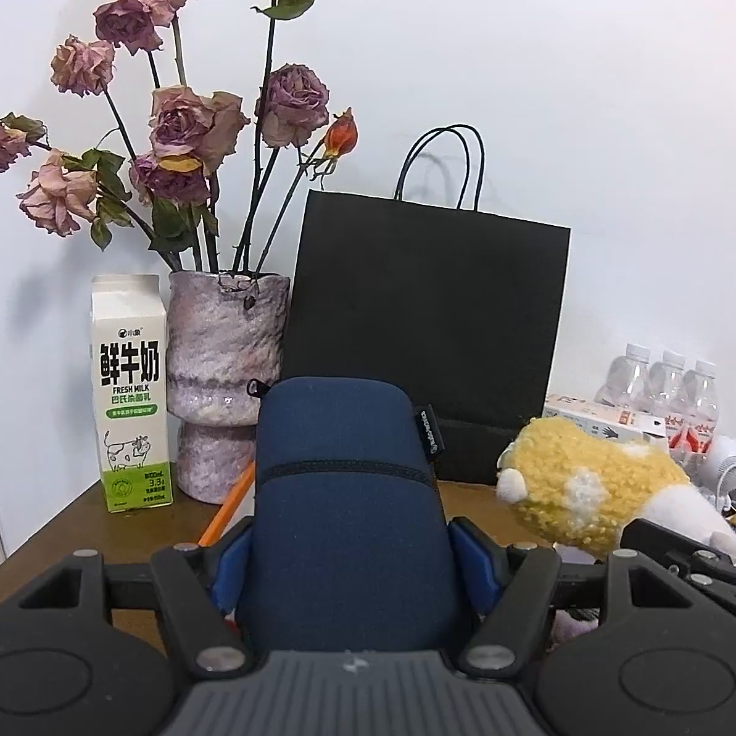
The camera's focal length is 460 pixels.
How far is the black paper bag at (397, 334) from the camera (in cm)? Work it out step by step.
Actual size ≈ 24.8 cm
Endpoints: (289, 316), (551, 360)
Size in the image = sqrt((551 - 289)^2 + (360 - 316)^2) = 266 px
Distance from the camera = focal length * actual size / size in the image = 460 * 24.8 / 266 = 42.9 cm
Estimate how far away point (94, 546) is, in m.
0.358
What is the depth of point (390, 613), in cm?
11.1
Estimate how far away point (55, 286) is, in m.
0.526
